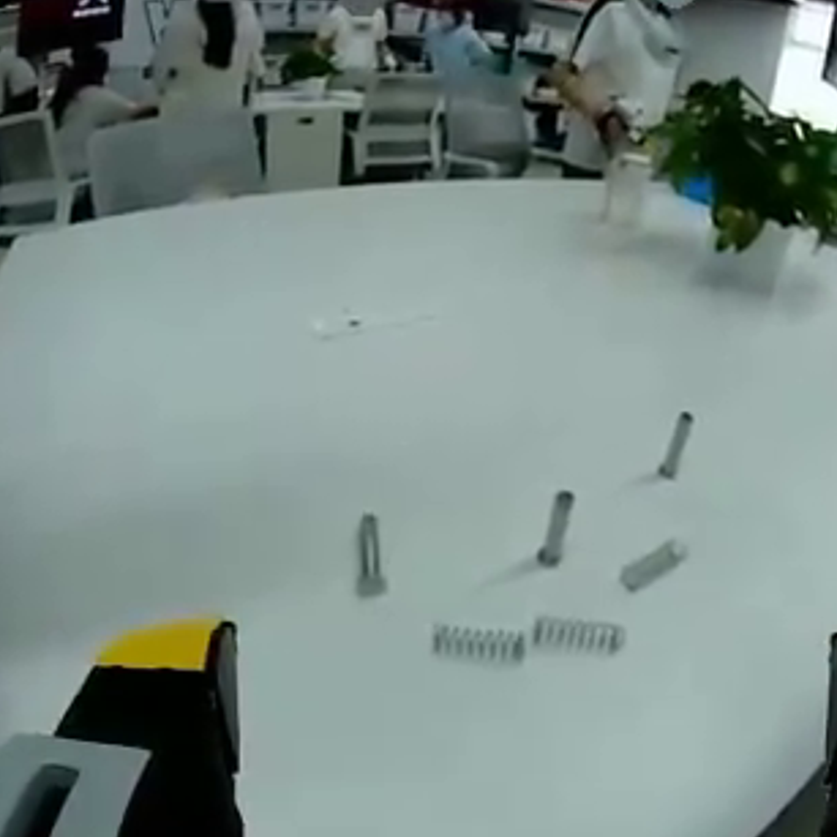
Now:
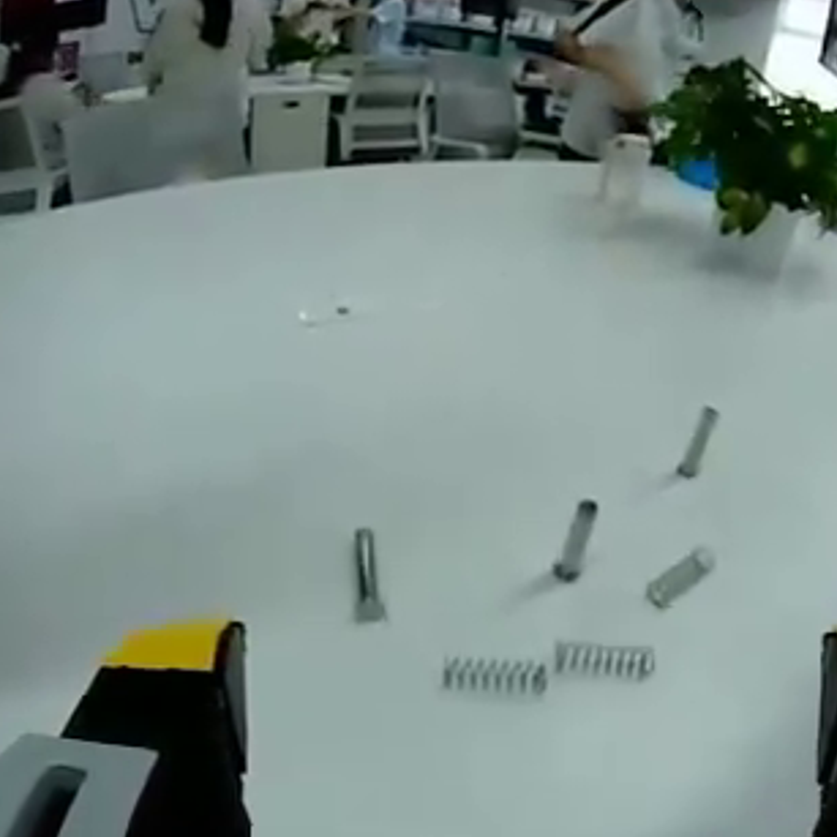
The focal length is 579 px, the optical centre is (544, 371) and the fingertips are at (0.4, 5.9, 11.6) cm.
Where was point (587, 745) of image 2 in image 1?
[560, 712]
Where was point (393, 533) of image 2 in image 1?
[394, 518]
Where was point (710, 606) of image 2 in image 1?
[683, 592]
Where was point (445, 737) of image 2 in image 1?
[431, 699]
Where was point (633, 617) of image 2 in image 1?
[607, 598]
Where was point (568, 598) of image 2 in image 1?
[548, 579]
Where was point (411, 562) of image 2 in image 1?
[409, 545]
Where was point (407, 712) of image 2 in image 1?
[399, 677]
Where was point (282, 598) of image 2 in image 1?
[291, 577]
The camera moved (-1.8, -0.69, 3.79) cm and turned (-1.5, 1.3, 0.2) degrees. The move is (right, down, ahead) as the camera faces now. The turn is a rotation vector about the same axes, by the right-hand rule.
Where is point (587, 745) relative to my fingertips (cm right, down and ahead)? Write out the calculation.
Same point in image 1: (560, 712)
Lens distortion: too large to triangulate
Estimated depth ≈ 23.6 cm
Right of the camera ≈ 2.1 cm
Down from the camera ≈ 18.0 cm
From the fingertips = (right, down, depth) - fingertips = (2.1, 18.0, 23.6) - (0.4, 5.9, 11.6) = (1.7, 12.1, 12.0) cm
Between the fingers? no
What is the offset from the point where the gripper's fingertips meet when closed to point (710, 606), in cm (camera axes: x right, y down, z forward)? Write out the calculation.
Same point in image 1: (683, 592)
Lens distortion: too large to triangulate
Estimated depth ≈ 32.2 cm
Right of the camera ≈ 10.1 cm
Down from the camera ≈ 14.3 cm
From the fingertips = (right, down, depth) - fingertips = (10.1, 14.3, 32.2) - (0.4, 5.9, 11.6) = (9.7, 8.4, 20.6) cm
Between the fingers? no
